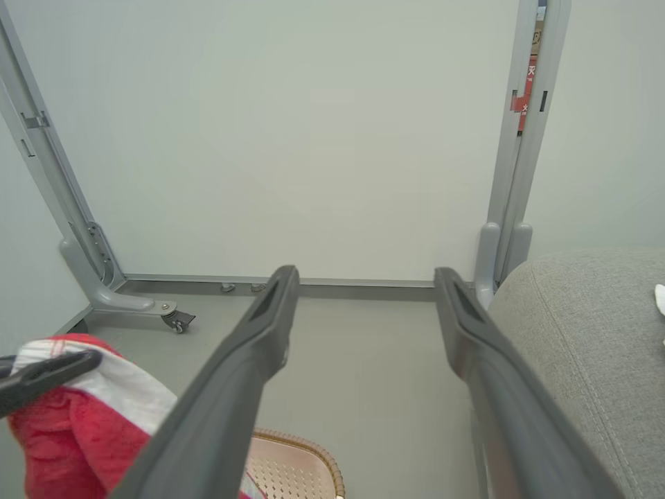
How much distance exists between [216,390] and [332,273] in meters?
0.78

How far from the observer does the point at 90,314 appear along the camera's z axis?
87.9 centimetres

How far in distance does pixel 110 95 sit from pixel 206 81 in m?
0.21

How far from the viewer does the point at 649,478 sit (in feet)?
0.63

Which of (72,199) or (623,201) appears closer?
(623,201)

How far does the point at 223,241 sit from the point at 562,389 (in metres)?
0.75

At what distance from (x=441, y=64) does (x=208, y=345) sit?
755mm

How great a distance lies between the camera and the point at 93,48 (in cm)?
66.2

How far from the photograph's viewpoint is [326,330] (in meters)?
0.80

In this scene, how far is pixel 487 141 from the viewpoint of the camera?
0.63 metres

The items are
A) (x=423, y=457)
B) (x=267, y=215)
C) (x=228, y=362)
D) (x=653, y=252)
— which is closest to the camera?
(x=228, y=362)

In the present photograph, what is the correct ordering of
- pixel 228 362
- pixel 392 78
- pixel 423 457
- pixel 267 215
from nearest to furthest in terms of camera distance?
pixel 228 362
pixel 423 457
pixel 392 78
pixel 267 215

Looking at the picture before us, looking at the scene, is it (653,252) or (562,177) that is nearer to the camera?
(653,252)

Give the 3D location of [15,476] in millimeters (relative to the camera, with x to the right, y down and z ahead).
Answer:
(-539, 386, 573)

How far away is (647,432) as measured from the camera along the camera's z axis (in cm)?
21.0

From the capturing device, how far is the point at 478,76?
0.58 metres

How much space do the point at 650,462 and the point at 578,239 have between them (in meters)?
0.61

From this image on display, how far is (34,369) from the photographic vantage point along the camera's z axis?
0.536 feet

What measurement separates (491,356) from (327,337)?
73.1 centimetres

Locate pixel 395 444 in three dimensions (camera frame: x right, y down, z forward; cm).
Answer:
(10.3, 32.2, 55.1)

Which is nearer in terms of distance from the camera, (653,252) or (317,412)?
(653,252)

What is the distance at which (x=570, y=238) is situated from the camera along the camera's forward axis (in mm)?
690

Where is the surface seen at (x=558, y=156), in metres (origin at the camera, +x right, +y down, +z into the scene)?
(0.432, -0.177, 0.617)
